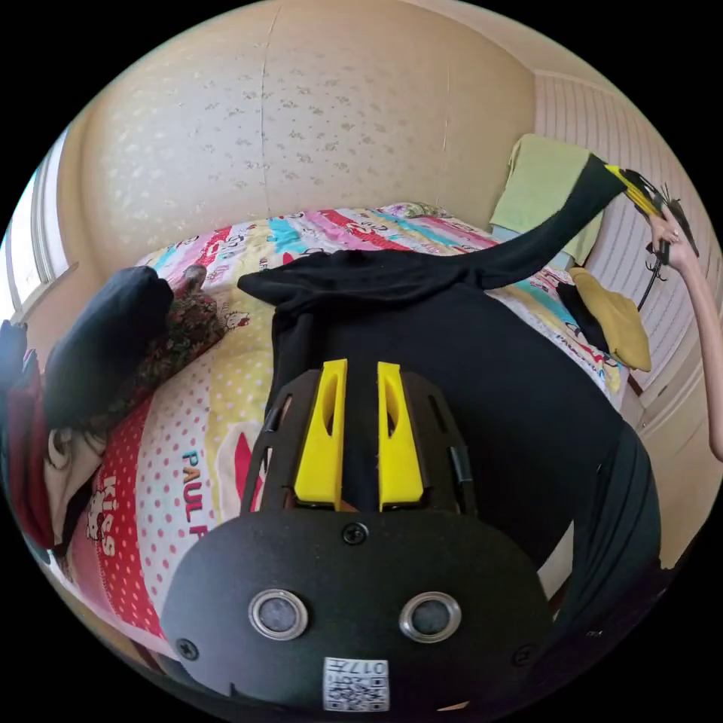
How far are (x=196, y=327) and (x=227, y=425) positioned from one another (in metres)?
0.181

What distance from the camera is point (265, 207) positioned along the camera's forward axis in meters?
1.069

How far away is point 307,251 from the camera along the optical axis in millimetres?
601

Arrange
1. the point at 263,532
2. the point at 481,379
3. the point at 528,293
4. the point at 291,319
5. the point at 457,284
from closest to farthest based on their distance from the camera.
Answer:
the point at 263,532 → the point at 481,379 → the point at 291,319 → the point at 457,284 → the point at 528,293

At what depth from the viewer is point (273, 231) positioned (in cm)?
83.7

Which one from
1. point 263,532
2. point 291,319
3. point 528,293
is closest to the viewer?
point 263,532

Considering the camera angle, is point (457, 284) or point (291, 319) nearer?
point (291, 319)

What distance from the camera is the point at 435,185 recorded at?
130.4cm

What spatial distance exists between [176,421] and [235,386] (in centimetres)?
9.3

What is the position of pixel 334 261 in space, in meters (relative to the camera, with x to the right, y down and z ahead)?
(-0.077, -0.275, 0.504)

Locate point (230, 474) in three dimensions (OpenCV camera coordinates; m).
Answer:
(-0.132, 0.103, 0.170)

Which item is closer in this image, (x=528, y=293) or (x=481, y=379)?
(x=481, y=379)

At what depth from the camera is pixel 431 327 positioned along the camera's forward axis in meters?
0.329

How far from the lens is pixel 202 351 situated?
28.3cm

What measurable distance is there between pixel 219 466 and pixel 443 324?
364 mm

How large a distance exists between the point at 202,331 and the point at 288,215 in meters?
1.318

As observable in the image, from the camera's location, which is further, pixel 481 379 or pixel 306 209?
pixel 306 209

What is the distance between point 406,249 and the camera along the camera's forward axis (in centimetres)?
67.3

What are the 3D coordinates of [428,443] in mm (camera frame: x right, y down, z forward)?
(24, 28, 76)

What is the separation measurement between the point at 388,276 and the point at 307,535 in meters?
0.483

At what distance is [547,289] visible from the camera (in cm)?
56.5

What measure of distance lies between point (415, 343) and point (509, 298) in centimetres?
39.1

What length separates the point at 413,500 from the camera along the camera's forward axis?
2.37 inches
